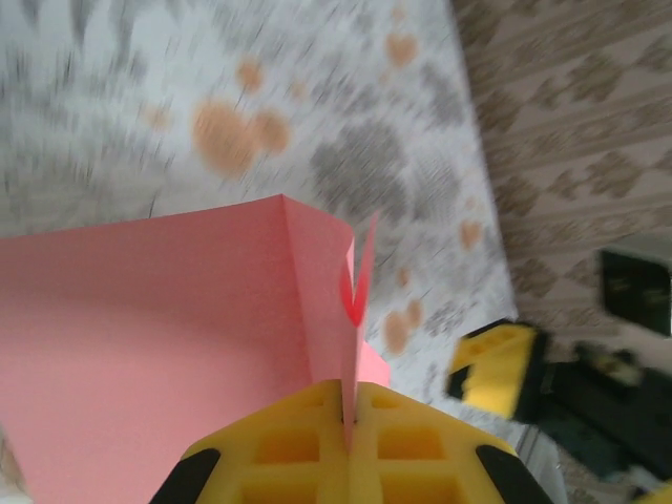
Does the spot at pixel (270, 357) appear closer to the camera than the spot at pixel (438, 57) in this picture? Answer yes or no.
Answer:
Yes.
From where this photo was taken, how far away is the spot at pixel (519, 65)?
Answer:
63.3 cm.
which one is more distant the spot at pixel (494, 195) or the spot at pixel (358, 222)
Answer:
The spot at pixel (494, 195).
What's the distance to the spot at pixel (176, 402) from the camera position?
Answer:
18.7 cm.
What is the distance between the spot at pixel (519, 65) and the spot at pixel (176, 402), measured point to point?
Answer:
67.5 cm.
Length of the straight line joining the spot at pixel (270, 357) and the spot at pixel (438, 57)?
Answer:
49.3 cm.
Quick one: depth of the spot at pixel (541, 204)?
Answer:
65.0 cm.
